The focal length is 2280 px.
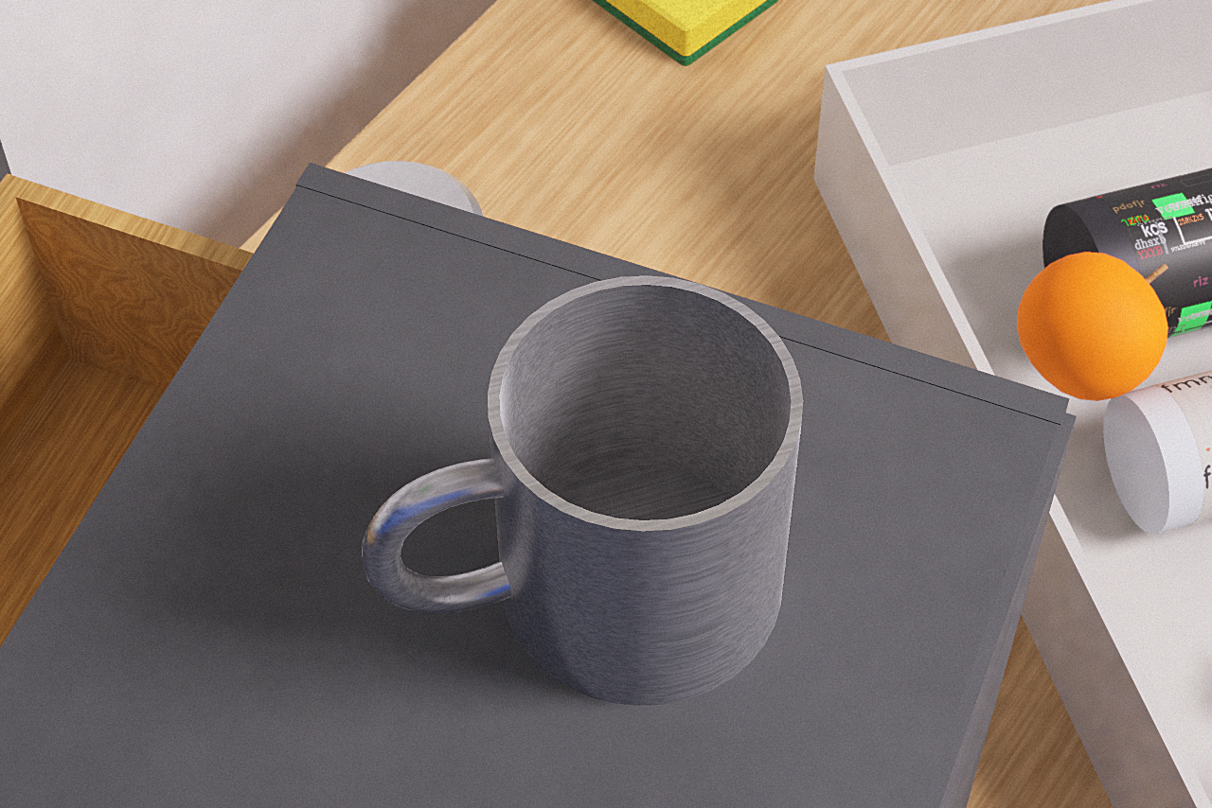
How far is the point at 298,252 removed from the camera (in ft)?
2.31

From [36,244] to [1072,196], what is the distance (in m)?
0.49

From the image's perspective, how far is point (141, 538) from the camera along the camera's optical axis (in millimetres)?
642

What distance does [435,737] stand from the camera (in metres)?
0.60

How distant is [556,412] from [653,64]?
1.713 feet

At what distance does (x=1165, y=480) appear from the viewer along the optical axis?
2.968ft

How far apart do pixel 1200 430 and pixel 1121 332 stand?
0.05 metres

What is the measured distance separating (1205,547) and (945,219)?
20.0 cm

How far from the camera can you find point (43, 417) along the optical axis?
32.13 inches

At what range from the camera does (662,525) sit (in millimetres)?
541

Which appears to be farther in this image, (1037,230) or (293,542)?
(1037,230)

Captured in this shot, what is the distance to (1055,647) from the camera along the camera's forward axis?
0.90m

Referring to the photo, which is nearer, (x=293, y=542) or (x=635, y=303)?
(x=635, y=303)

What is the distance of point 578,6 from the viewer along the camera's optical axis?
1132 mm

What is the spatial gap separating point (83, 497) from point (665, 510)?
0.25 meters

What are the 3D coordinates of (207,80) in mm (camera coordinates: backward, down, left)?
(-1128, -160, 197)

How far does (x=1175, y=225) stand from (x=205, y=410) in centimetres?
46.5

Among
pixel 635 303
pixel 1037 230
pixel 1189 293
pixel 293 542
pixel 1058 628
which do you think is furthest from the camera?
pixel 1037 230

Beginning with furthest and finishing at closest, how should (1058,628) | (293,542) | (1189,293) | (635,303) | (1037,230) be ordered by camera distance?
(1037,230) → (1189,293) → (1058,628) → (293,542) → (635,303)

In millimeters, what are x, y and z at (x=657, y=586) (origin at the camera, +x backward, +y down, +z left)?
(-561, 45, -13)

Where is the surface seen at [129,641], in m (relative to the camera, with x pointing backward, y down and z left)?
(-0.622, 0.065, 0.130)

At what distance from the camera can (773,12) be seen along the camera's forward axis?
1.13 metres
